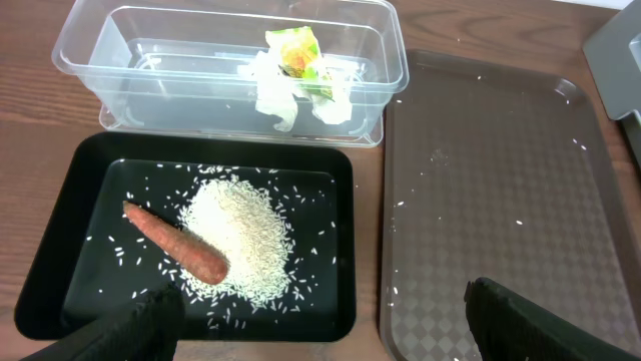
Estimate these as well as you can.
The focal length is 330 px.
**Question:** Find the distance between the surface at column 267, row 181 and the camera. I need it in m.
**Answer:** The distance between the lens and the surface at column 267, row 181 is 0.367 m.

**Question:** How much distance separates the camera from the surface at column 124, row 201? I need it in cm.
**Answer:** The surface at column 124, row 201 is at a depth of 32.8 cm.

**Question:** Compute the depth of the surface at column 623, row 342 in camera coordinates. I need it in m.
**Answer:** The z-distance from the camera to the surface at column 623, row 342 is 0.338 m.

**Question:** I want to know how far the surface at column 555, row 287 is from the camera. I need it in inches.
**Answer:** Seen from the camera, the surface at column 555, row 287 lies at a depth of 13.9 in.

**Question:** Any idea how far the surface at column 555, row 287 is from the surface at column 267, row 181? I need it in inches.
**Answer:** Measured point to point, the surface at column 555, row 287 and the surface at column 267, row 181 are 13.3 in apart.

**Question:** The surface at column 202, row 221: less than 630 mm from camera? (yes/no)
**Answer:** Yes.

